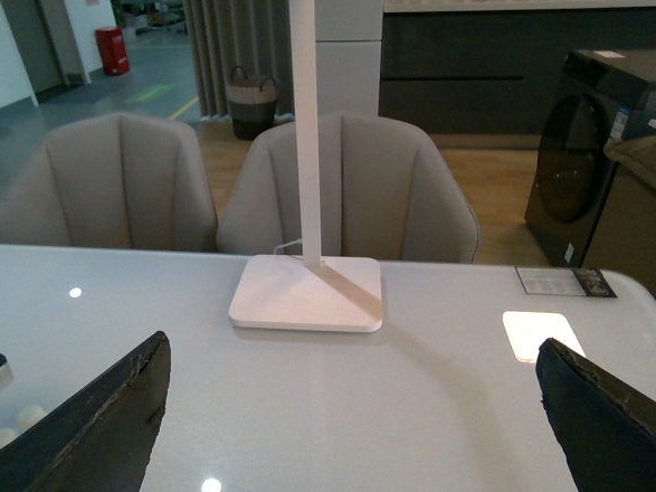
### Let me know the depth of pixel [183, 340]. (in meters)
0.626m

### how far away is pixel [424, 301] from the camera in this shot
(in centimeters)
69.8cm

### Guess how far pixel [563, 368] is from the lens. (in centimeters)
9.0cm

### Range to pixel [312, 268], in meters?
0.734m

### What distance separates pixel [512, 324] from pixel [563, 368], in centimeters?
60.8cm

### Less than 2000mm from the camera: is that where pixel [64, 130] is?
yes

